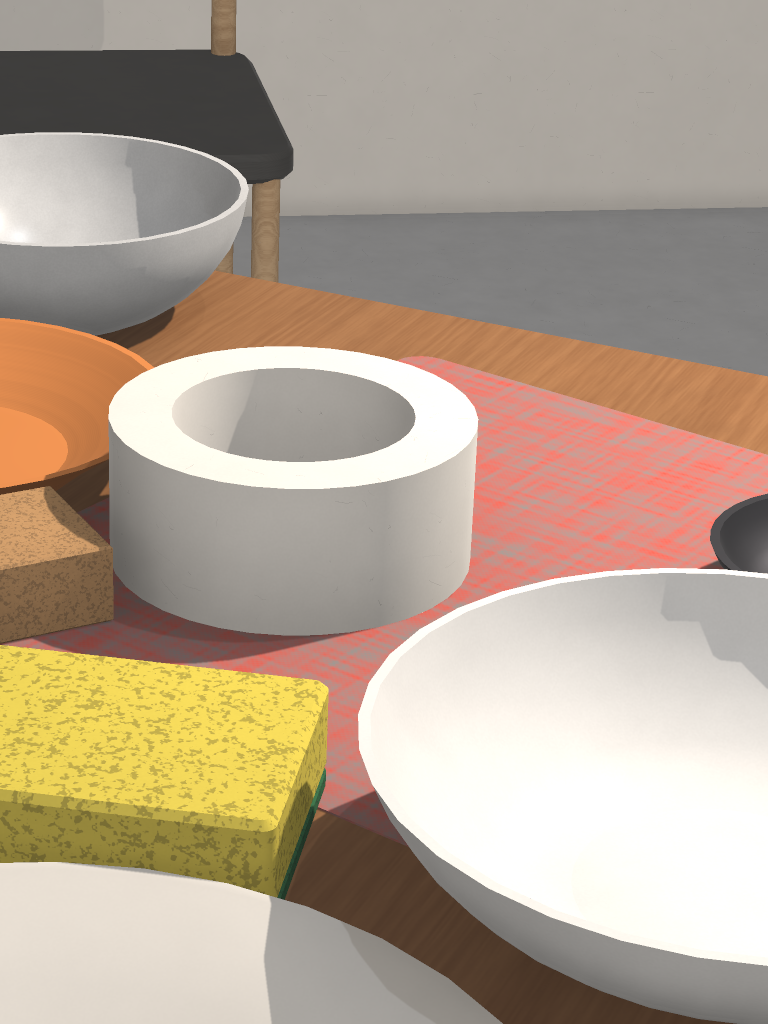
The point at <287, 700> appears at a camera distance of 64 centimeters.
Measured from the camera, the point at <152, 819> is 59 centimeters away.
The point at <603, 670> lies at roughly 68 centimeters from the camera.
